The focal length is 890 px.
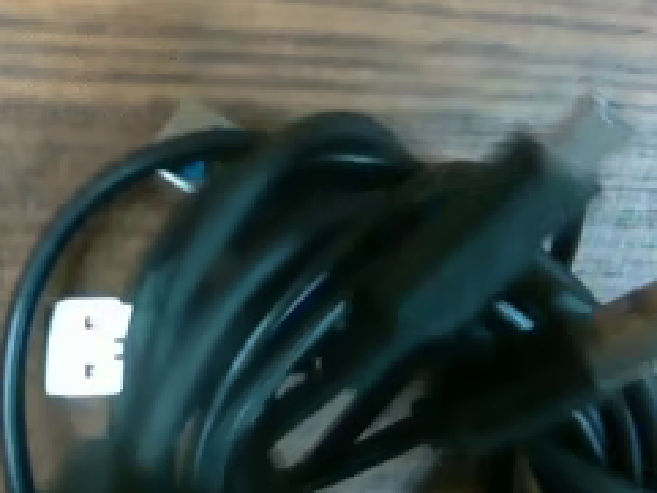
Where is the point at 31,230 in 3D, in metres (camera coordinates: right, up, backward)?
(-0.039, 0.002, -0.111)

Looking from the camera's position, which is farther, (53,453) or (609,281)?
(609,281)

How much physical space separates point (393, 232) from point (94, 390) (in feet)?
0.145

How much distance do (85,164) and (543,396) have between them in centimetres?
6.8

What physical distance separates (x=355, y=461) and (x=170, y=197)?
0.147 ft

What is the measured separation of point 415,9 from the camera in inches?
5.06

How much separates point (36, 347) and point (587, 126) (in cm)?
8.6

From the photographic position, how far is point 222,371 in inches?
4.25

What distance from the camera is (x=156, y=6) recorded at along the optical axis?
114mm

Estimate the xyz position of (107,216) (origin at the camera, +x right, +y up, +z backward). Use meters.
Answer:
(-0.029, 0.004, -0.114)

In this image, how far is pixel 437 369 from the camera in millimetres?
127

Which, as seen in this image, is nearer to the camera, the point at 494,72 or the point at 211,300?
the point at 211,300

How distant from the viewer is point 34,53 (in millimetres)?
109

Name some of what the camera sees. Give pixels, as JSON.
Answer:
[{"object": "cables", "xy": [399, 309]}]

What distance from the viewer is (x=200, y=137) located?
11.7 cm

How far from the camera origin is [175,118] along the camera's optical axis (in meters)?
0.117

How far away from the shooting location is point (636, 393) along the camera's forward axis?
0.454 ft
